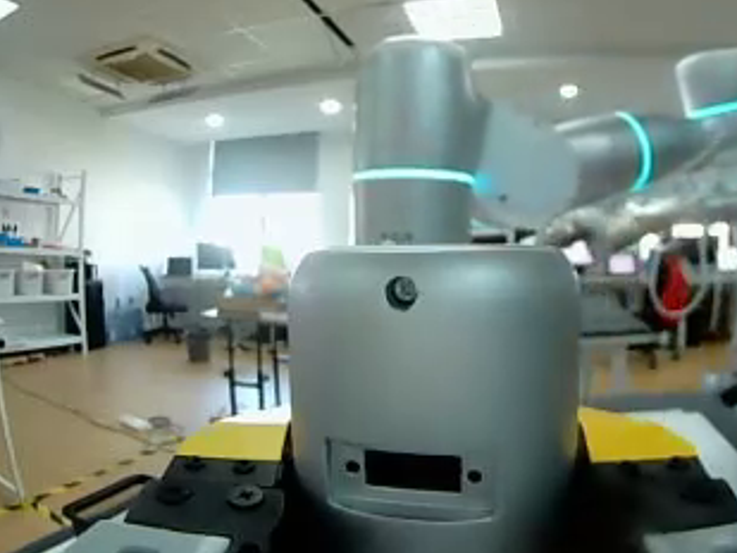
[INFO] sensor-to-spot at pixel column 208, row 299 distance: 18 feet.
[INFO] depth order the probe at column 435, row 320 vs the spot at pixel column 110, row 213 - farther: The spot at pixel column 110, row 213.
[INFO] the spot at pixel column 94, row 237 distance from viewpoint: 16 feet.
[INFO] the spot at pixel column 690, row 127 depth from viewpoint: 2 feet.
